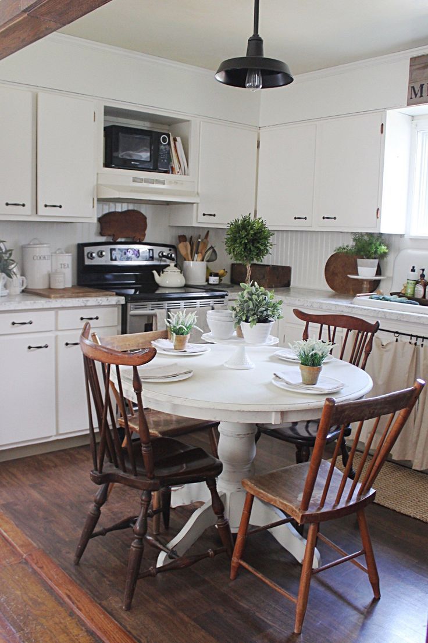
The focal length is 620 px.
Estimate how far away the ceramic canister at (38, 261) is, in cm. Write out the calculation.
Endpoints: (34, 240), (34, 289)
Real span ≈ 31.4 cm
Apparent span = 289 - 240 = 49 px
Distance from the camera = focal length · real span / apparent span = 620 · 31.4 / 49 = 397.3 cm
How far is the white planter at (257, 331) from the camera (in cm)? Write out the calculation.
Endpoints: (240, 325), (273, 325)
Real span ≈ 14.5 cm
Apparent span = 273 - 240 = 33 px
Distance from the camera = focal length · real span / apparent span = 620 · 14.5 / 33 = 272.4 cm
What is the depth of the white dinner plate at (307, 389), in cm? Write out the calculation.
Endpoints: (271, 382), (343, 386)
Real span ≈ 27.1 cm
Apparent span = √((343 - 271)² + (386 - 382)²) = 72 px
Distance from the camera = focal length · real span / apparent span = 620 · 27.1 / 72 = 233.4 cm
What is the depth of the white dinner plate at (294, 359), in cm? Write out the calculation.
Endpoints: (273, 354), (331, 360)
Real span ≈ 26.2 cm
Apparent span = √((331 - 273)² + (360 - 354)²) = 58 px
Distance from the camera = focal length · real span / apparent span = 620 · 26.2 / 58 = 280.1 cm
